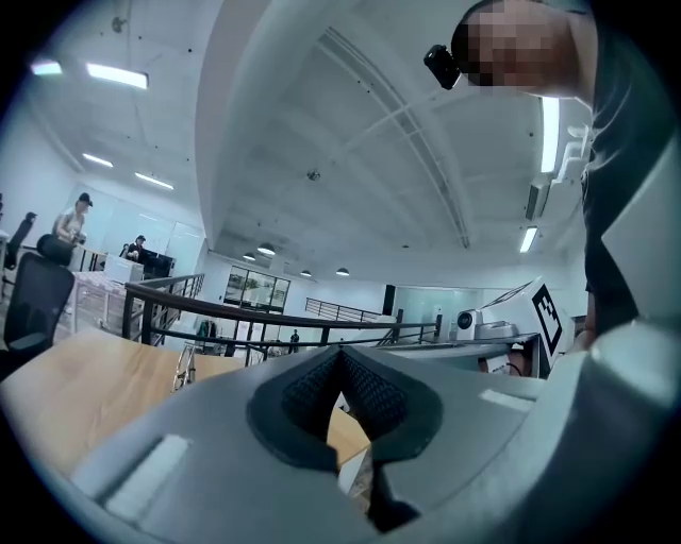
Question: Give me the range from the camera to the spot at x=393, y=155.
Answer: That's 88.3 inches.

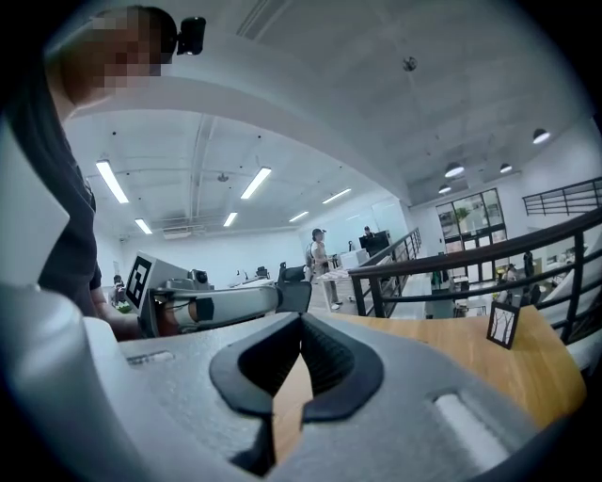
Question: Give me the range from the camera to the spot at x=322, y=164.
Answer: That's 148.1 inches.

